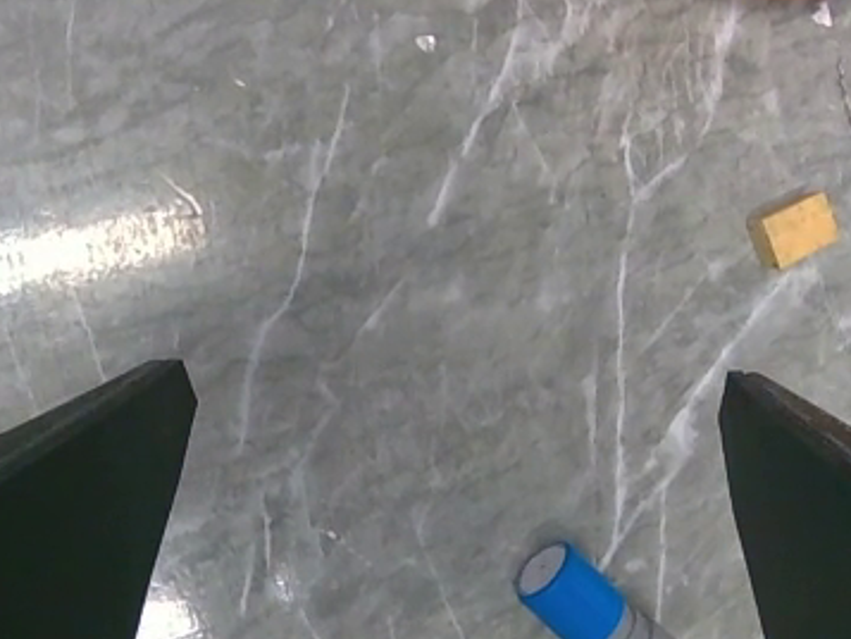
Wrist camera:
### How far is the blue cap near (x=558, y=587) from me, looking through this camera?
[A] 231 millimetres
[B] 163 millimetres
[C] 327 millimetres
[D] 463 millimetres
[C] 327 millimetres

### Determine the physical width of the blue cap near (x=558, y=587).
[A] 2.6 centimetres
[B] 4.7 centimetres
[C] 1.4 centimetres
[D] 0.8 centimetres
[A] 2.6 centimetres

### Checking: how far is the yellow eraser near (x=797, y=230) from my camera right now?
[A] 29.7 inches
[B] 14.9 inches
[B] 14.9 inches

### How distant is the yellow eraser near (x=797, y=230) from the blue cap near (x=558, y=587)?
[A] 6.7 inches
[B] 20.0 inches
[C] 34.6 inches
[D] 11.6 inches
[A] 6.7 inches

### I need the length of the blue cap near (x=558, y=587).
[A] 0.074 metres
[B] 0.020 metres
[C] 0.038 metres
[C] 0.038 metres

